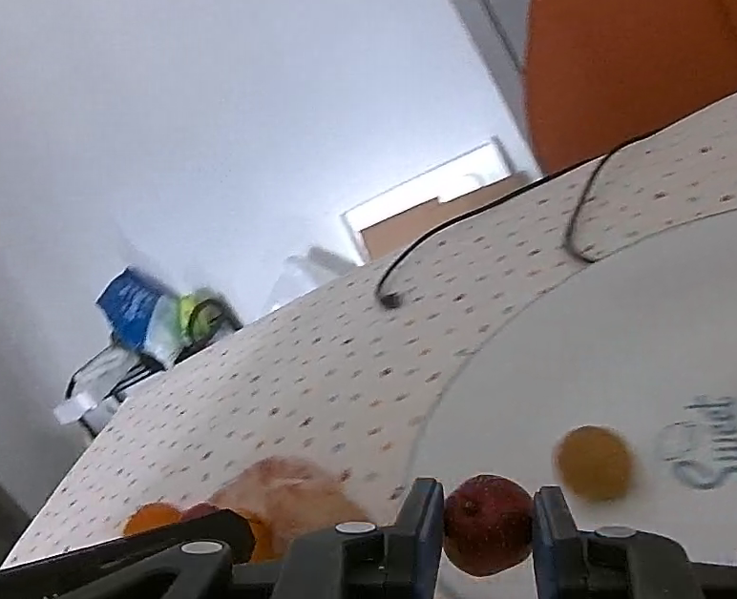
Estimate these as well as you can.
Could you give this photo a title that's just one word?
Grasping
Depth of the yellowish fruit at (594,462) from the viewer?
21.7 cm
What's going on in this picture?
A black gripper holds a small dark red ball-like object over a spotted table, near a white round surface with a yellowish-orange round object on it, with a black cable and some bags farther back.
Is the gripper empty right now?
No, it has a round dark red object between its jaws.
What's the length of the vector from the yellowish fruit at (594,462) to the spot at (12,501)?
299.2 cm
